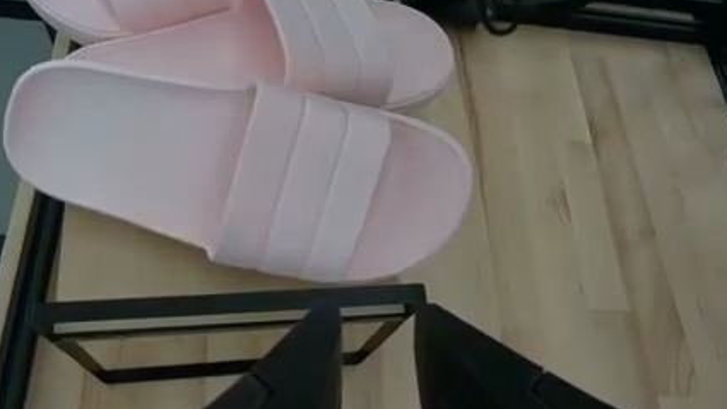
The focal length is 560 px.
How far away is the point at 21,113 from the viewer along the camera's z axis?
0.309 metres

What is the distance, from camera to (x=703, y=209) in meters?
0.615

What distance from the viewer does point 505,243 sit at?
54.0 centimetres

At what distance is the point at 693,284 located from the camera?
22.24 inches

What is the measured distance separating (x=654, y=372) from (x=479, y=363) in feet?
1.687

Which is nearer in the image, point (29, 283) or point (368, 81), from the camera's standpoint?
point (368, 81)

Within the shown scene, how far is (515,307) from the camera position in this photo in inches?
20.11

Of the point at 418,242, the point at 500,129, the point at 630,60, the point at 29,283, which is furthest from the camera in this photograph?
the point at 630,60

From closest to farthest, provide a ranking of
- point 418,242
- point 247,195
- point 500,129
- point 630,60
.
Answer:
point 247,195, point 418,242, point 500,129, point 630,60

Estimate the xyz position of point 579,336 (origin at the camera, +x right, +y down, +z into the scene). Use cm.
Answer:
(19.6, 12.1, 51.0)

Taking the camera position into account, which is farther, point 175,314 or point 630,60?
point 630,60

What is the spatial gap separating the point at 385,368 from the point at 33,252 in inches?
12.02

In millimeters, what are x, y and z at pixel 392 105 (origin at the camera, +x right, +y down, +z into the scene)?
(18, -66, 375)

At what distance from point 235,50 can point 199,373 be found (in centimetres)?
24.6

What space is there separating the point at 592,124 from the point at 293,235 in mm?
472

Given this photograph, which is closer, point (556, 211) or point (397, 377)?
point (397, 377)

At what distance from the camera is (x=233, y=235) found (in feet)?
0.901

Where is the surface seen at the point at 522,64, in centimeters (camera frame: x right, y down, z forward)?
(18.2, -16.1, 66.2)

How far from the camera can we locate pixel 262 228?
0.910 feet

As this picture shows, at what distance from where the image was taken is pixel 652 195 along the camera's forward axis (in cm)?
60.9

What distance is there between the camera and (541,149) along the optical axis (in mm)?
607

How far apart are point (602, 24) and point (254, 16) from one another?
0.517m

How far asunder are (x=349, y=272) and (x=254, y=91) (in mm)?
115
